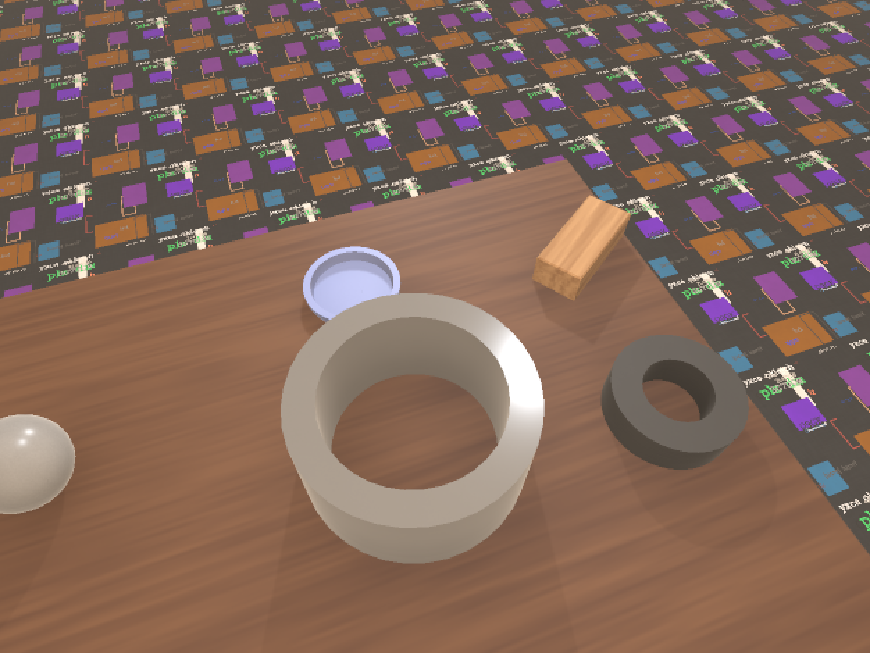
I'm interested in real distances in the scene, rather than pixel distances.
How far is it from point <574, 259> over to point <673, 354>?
Roughly 7.0 centimetres.

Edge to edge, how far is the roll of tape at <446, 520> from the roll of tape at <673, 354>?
Roughly 3.9 centimetres.

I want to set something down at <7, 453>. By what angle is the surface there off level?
Roughly 23 deg.

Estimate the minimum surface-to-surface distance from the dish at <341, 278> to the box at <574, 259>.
Roughly 7.3 centimetres.

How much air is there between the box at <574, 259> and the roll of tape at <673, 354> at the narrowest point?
Roughly 4.3 centimetres.

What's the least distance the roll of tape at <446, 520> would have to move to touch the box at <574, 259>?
Roughly 6.6 centimetres.

